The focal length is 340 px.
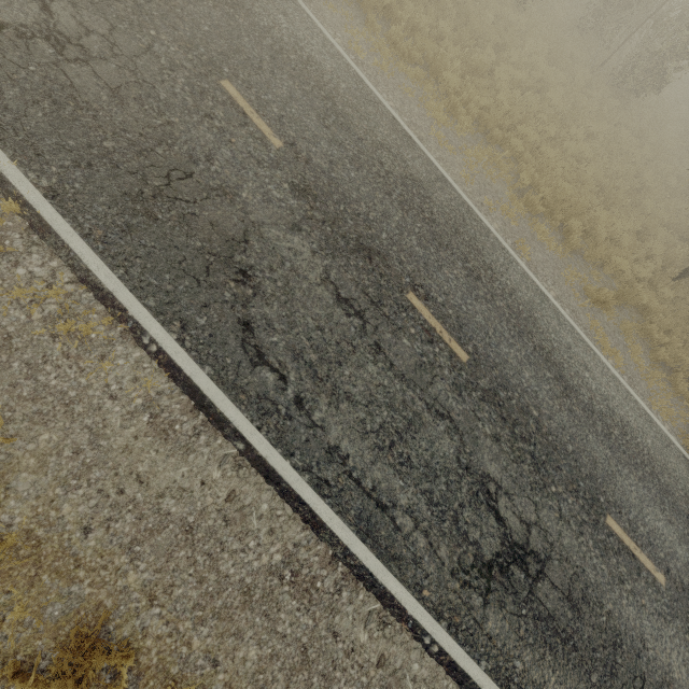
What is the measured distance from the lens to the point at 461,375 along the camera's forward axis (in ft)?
20.3

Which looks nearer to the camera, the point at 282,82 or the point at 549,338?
the point at 282,82

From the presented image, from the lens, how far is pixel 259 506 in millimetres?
4391

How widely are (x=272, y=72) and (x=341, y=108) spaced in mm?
1484

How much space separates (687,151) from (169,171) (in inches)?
983

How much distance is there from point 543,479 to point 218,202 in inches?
286

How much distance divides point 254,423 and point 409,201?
5.45m

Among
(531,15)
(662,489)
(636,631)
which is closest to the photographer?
(636,631)

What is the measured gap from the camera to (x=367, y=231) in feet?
20.9

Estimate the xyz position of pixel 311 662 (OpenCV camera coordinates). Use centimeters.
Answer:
(-39, 379, 411)

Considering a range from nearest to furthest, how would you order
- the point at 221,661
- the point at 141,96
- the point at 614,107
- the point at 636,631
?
1. the point at 221,661
2. the point at 141,96
3. the point at 636,631
4. the point at 614,107

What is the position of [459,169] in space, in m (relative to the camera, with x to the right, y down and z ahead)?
(2.94, -4.48, 8.83)

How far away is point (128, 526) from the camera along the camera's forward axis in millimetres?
3807

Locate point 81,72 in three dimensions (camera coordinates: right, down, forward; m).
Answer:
(-3.85, -3.98, 5.04)

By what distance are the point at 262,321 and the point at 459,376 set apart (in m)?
3.57

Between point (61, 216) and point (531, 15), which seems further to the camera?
point (531, 15)

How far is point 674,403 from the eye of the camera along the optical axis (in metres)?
9.58

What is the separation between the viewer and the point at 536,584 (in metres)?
5.49

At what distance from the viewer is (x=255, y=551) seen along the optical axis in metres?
4.23

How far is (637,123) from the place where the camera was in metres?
16.2

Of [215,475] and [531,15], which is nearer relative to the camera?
[215,475]

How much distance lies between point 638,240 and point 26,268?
1682 cm

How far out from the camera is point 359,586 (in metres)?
4.57
